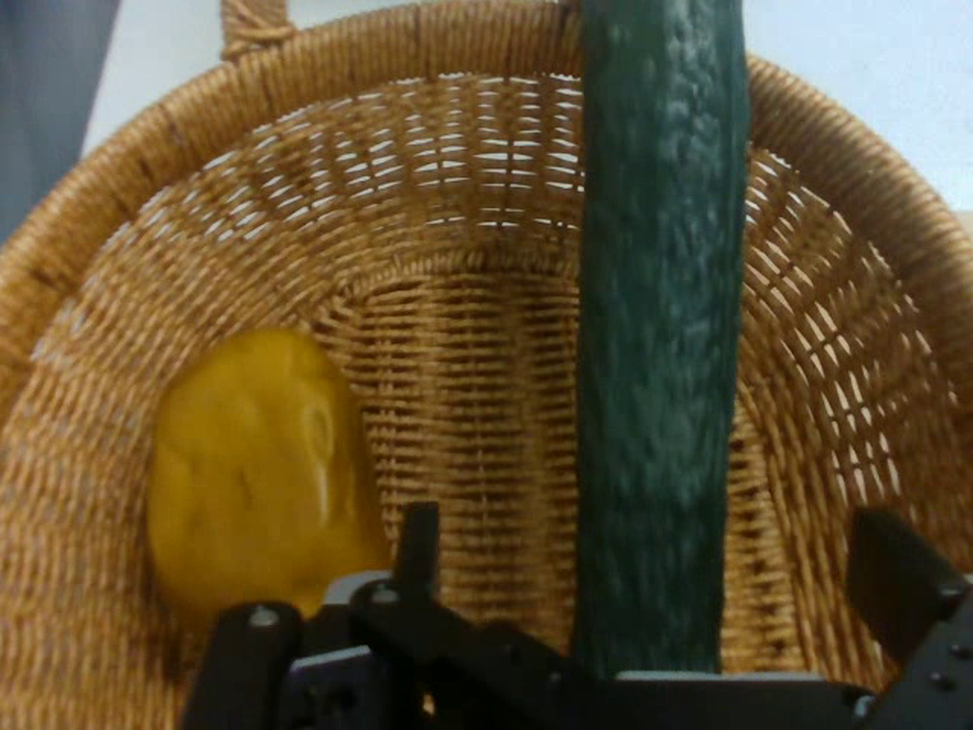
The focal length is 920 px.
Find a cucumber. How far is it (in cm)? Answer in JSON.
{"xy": [666, 102], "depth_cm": 20.3}
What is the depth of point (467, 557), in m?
0.271
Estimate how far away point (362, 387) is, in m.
0.297
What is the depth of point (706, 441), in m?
0.200
